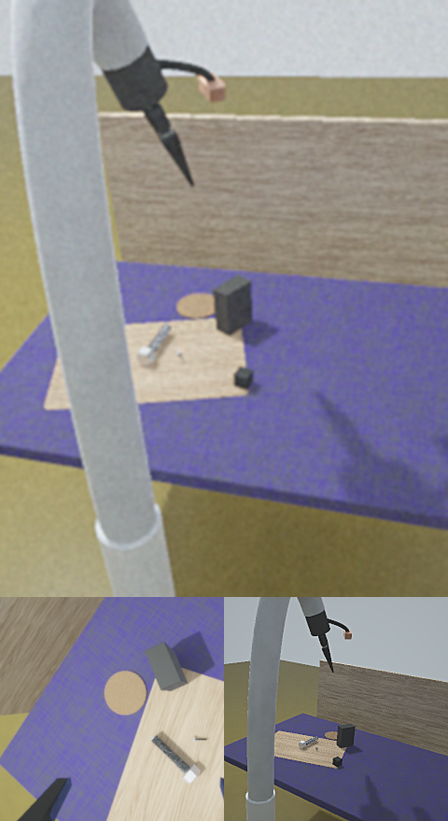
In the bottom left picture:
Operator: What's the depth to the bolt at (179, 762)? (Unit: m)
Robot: 0.46 meters
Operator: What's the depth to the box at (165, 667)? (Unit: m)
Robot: 0.39 meters
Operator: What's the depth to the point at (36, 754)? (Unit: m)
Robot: 0.62 meters
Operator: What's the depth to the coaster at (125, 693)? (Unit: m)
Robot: 0.52 meters
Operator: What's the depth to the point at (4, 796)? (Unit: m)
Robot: 1.47 meters
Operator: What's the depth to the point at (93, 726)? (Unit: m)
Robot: 0.56 meters
